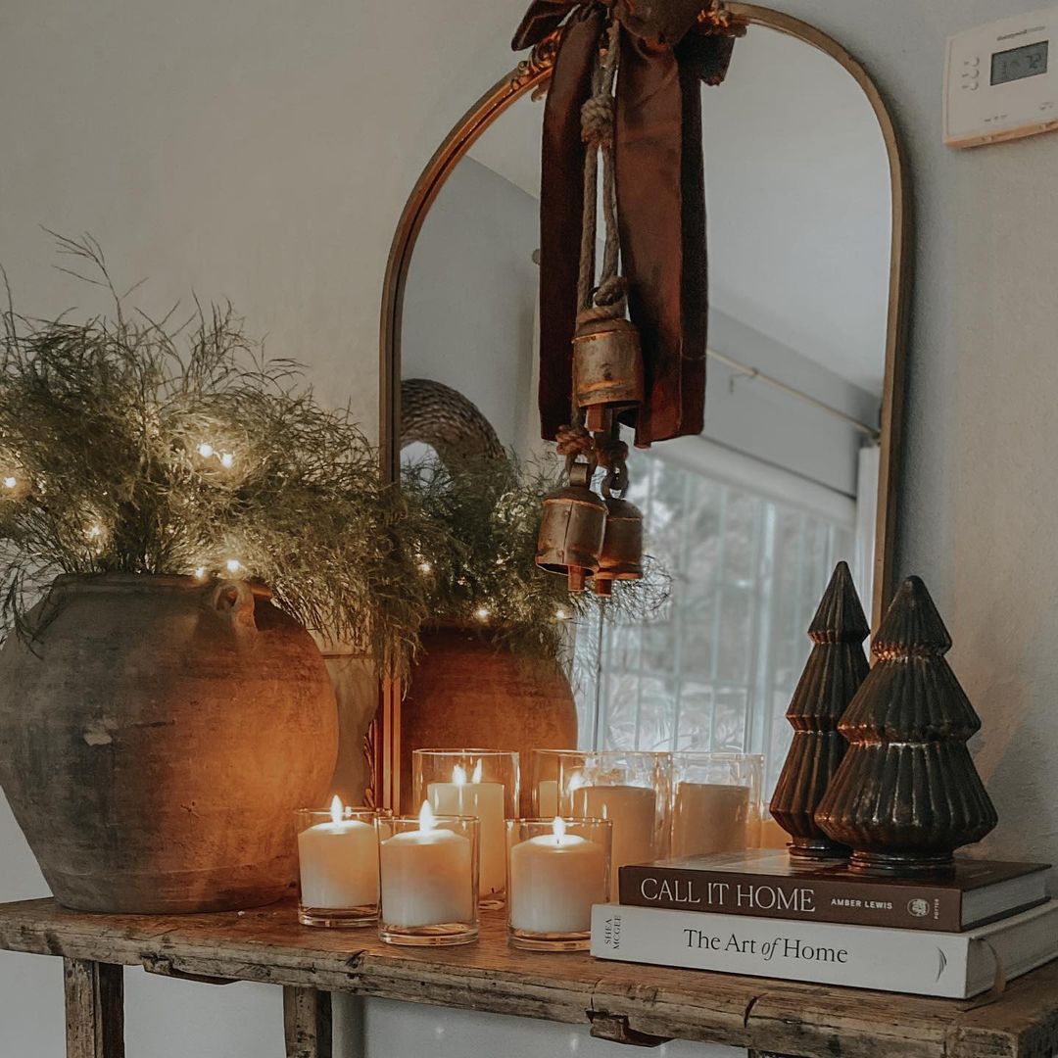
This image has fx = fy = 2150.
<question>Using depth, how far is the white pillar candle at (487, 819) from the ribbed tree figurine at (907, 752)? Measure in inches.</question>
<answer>15.5 inches</answer>
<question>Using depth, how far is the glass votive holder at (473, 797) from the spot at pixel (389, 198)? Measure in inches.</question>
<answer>23.6 inches</answer>
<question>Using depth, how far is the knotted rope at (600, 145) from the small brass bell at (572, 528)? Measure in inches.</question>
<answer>12.1 inches</answer>
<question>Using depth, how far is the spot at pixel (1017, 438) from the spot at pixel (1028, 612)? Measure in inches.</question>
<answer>5.2 inches</answer>
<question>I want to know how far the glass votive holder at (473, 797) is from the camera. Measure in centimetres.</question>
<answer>171.0 centimetres</answer>
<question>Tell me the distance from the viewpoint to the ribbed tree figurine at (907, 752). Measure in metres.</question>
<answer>1.458 metres</answer>
